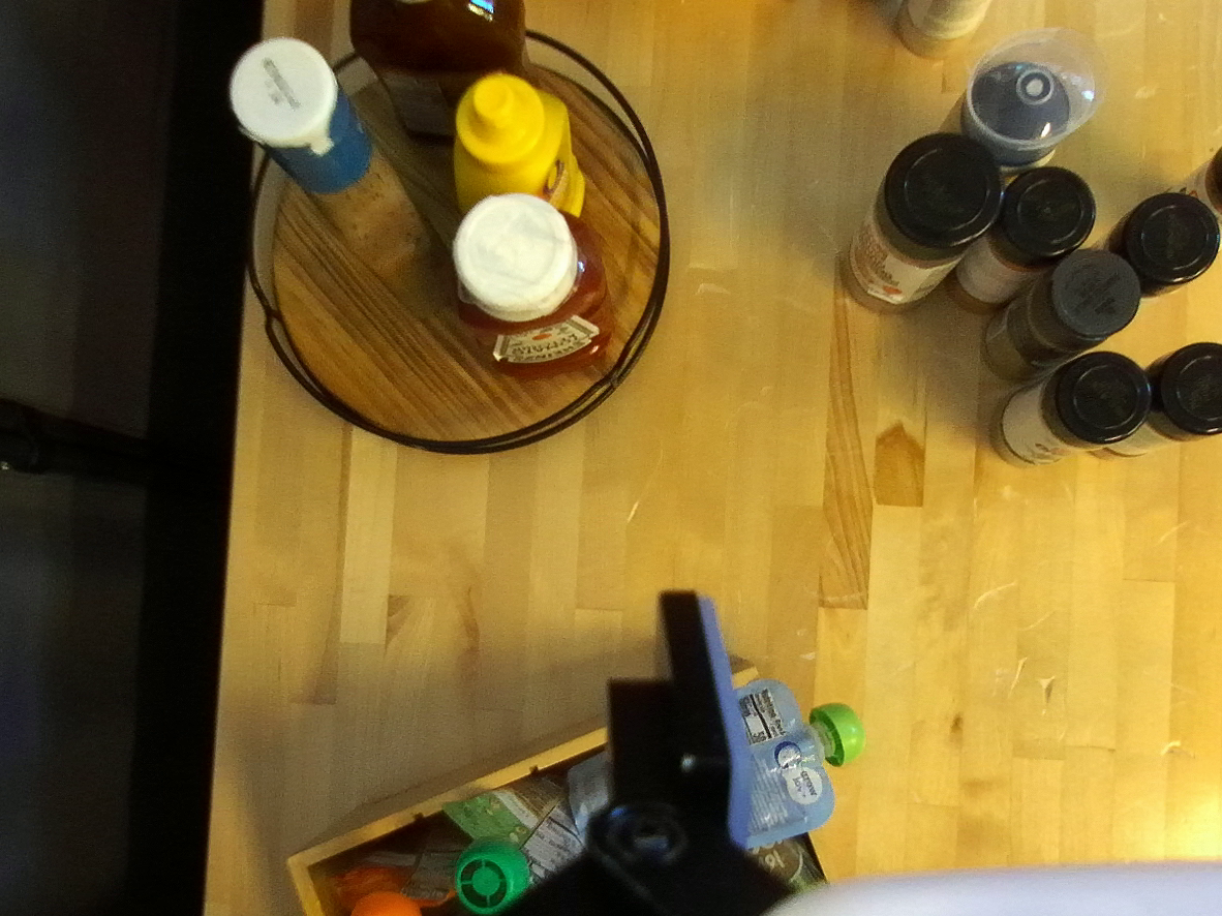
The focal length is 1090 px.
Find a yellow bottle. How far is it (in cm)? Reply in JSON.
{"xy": [514, 128], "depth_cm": 48.3}
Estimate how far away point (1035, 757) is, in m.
0.616
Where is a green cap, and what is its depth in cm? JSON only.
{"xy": [493, 868], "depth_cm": 48.0}
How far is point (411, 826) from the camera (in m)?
0.577
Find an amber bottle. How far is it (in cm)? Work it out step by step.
Position in the image: (438, 23)
Opposite edges: (360, 56), (524, 56)
Span in the image = 524 - 360 = 164 px
Actual span ~ 8.0 cm
Distance = focal length * actual span / span in the image = 1090 * 8.0 / 164 = 53.2 cm
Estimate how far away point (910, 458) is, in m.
0.628
